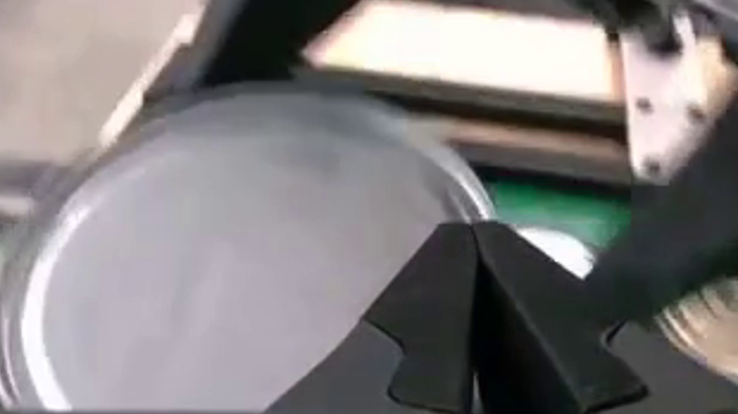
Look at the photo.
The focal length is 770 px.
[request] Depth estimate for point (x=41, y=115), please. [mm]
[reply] approximately 1860 mm
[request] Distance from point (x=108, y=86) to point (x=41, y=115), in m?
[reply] approximately 0.172 m
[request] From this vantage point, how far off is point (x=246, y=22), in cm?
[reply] approximately 15.6 cm
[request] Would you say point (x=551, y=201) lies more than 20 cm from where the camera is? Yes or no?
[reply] yes
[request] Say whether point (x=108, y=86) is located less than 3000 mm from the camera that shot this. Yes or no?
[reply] yes
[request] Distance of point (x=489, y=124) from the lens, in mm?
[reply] approximately 464 mm
